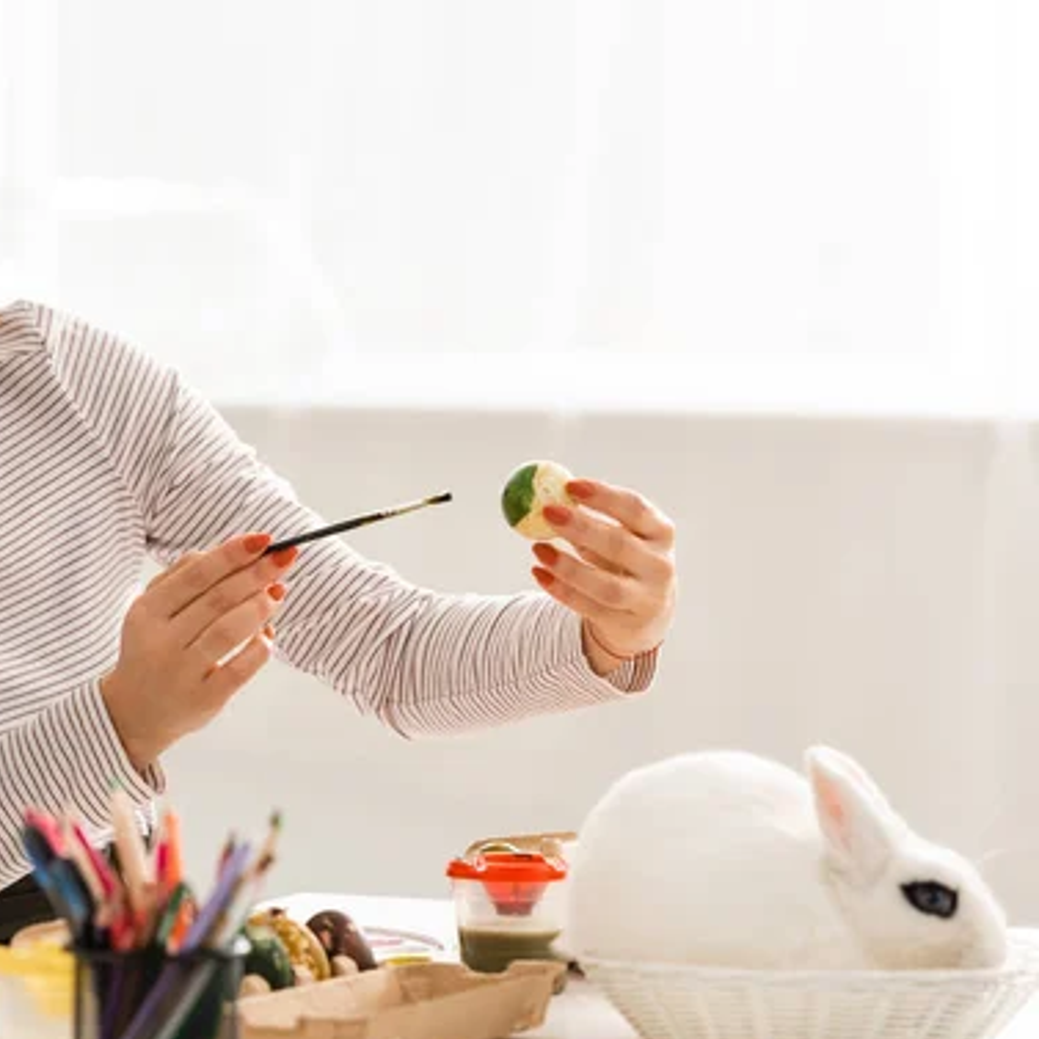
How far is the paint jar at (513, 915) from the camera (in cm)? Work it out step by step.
Endpoints: (494, 843), (494, 972)
Actual size ≈ 7.7 cm
Apparent size = 972 − 843 = 129 px
Focal length ≈ 4110 px
Distance = focal length × actual size / apparent size = 4110 × 7.7 / 129 = 245.3 cm
